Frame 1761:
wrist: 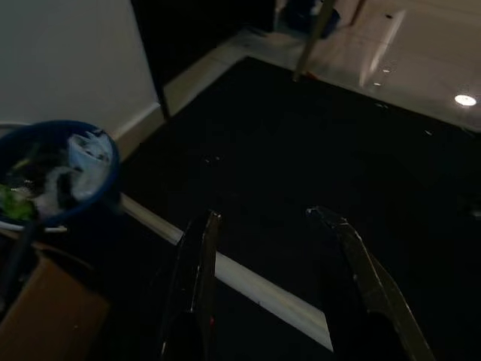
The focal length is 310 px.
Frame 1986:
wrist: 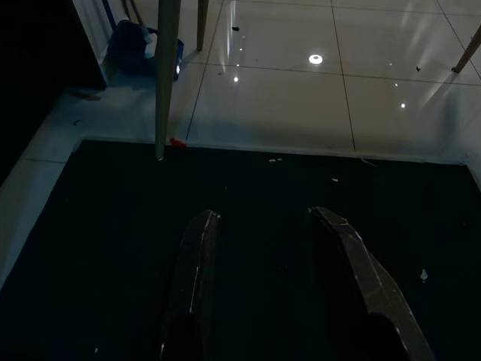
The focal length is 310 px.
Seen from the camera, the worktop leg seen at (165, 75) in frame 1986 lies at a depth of 29.7 inches.
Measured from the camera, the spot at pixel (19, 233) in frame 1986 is 32.8 inches away.
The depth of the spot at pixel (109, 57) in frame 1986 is 45.4 inches.
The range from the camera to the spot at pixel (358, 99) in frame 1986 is 45.4 inches.
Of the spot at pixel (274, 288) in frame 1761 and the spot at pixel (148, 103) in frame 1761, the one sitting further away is the spot at pixel (148, 103) in frame 1761.
